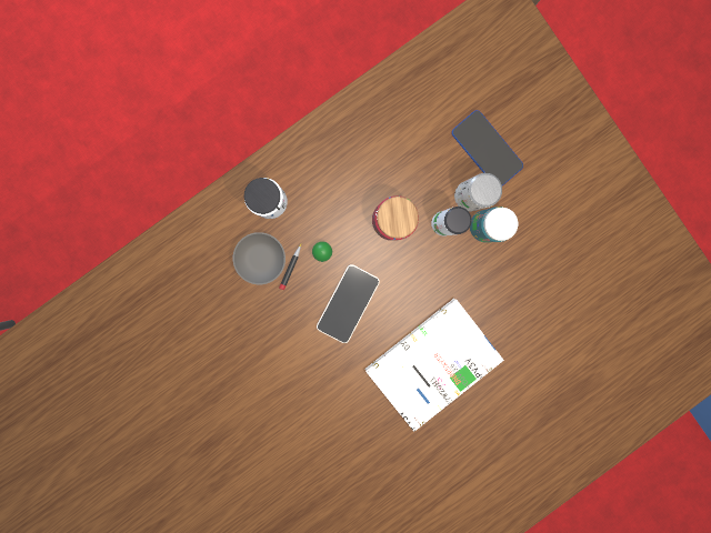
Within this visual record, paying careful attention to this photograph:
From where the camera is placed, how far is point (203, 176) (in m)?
1.860

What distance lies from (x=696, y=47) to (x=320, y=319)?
71.48 inches

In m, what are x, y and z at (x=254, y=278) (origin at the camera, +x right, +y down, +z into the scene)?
(-0.211, 0.024, 1.089)

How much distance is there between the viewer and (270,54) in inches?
73.03

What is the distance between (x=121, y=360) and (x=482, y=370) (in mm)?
765

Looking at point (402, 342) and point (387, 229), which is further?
point (402, 342)

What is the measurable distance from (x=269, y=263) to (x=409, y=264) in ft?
0.979

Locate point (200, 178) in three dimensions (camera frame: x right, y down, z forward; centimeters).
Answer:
(-55.4, -31.6, 186.0)

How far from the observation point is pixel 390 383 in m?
1.102

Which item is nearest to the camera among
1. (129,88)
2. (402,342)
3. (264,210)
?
(264,210)

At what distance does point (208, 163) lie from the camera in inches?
73.19

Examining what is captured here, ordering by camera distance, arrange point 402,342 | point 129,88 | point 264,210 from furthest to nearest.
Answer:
point 129,88 → point 402,342 → point 264,210

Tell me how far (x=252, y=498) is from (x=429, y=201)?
743 millimetres

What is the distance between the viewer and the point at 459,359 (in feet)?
3.630

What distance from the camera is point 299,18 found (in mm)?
1855

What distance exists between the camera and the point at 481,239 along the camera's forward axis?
107.6 cm

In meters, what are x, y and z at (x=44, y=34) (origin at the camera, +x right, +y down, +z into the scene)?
(-1.086, -0.810, 1.818)

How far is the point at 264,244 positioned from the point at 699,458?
190.6 cm

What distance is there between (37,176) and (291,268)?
4.189ft

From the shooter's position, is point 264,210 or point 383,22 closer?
point 264,210

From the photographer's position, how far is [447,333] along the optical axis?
1103 mm

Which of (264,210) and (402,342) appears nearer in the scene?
(264,210)

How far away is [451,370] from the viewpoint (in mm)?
1107
